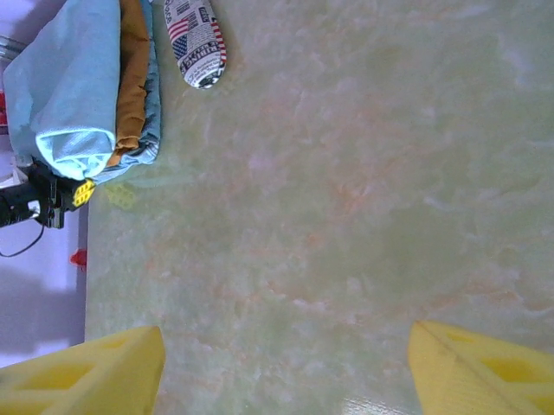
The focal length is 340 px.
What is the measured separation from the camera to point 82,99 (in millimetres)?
424

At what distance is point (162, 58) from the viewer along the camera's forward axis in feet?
1.641

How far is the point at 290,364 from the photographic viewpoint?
0.305 metres

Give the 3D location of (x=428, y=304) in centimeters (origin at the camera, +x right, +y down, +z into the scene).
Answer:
(10.2, 6.6, 22.9)

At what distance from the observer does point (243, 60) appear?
14.79 inches

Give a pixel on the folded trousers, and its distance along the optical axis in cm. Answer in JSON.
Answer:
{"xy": [69, 86], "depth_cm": 42.9}

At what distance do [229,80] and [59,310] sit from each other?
0.615 m

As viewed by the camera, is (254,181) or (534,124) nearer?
(534,124)

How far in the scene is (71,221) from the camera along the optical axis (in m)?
0.718

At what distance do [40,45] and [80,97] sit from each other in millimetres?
202

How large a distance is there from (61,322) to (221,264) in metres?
0.526

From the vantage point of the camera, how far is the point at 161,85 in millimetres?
495

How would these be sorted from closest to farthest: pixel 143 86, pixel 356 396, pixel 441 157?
pixel 441 157 < pixel 356 396 < pixel 143 86

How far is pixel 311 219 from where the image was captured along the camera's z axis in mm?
300

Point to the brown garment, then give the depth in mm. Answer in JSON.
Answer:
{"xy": [131, 79], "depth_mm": 452}

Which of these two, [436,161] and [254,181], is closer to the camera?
[436,161]

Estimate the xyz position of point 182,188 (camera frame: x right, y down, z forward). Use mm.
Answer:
(-128, -26, 443)

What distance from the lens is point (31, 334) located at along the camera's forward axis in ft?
2.140

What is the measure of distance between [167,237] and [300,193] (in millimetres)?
236
